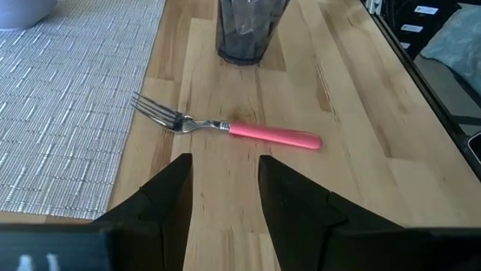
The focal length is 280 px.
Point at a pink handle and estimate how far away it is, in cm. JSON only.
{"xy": [294, 138], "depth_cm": 28.3}
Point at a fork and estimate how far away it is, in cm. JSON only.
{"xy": [173, 119], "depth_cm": 28.9}
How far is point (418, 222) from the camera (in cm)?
24.6
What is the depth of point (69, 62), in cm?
32.8
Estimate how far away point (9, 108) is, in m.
0.275
